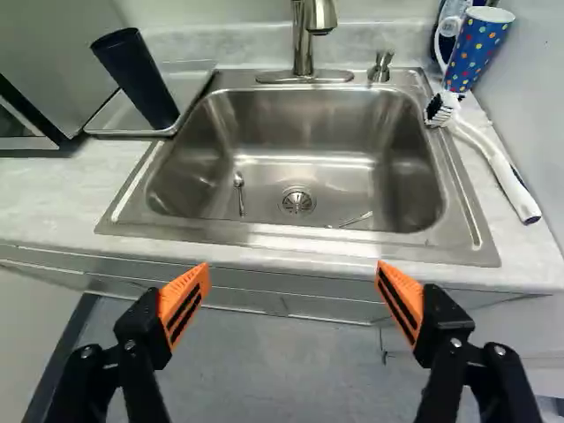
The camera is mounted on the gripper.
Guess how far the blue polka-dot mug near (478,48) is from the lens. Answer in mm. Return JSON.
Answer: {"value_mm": 400}
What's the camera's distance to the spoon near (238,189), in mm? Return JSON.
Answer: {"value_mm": 661}
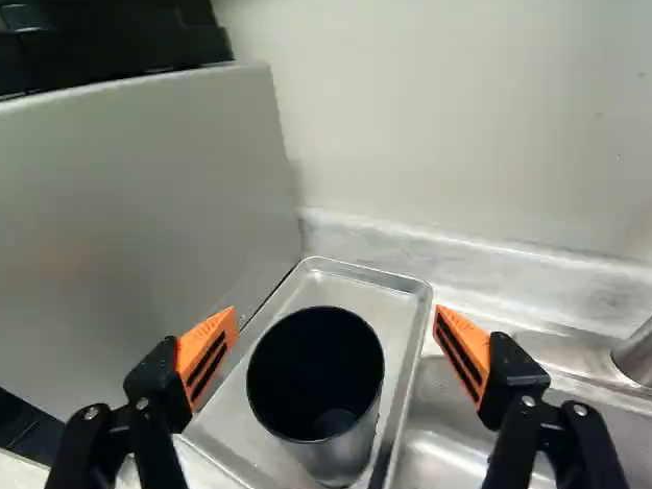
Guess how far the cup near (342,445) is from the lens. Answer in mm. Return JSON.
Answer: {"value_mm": 138}
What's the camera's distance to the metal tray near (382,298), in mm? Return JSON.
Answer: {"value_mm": 412}
